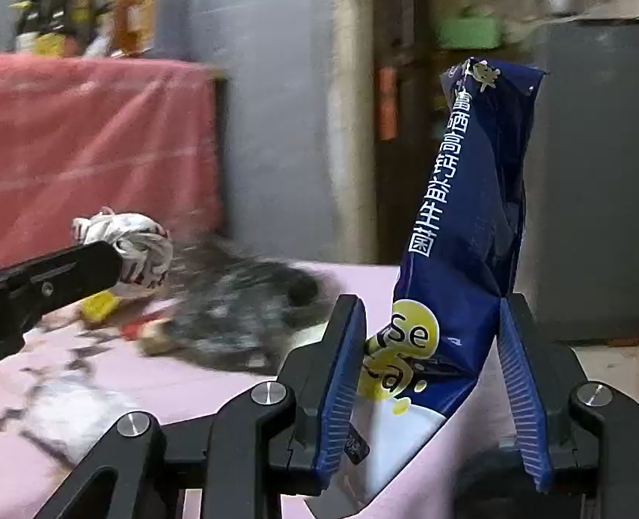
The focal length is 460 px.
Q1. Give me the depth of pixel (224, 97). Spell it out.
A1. eighty-one centimetres

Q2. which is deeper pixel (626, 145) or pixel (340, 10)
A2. pixel (626, 145)

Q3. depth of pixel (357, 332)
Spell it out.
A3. eleven centimetres

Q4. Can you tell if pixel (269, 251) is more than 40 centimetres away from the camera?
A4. yes

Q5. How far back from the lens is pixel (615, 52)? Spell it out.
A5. eighty-one centimetres

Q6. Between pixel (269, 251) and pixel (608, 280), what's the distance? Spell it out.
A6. eighty-two centimetres

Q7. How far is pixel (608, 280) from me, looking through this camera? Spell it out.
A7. ninety-eight centimetres

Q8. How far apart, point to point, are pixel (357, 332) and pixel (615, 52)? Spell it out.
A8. one hundred seven centimetres

